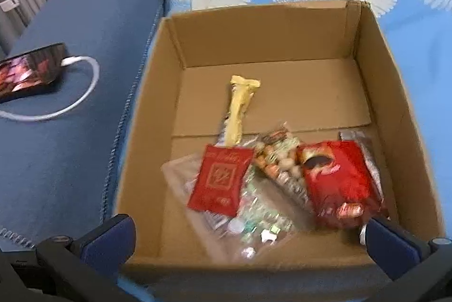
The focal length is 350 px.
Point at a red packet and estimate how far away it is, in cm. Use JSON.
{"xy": [216, 193], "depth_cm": 37.2}
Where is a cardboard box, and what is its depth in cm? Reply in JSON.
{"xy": [322, 59], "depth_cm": 51.7}
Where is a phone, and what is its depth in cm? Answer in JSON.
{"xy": [31, 72], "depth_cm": 36.8}
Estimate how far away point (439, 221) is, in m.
0.25
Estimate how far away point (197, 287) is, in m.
0.30
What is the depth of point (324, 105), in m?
0.47
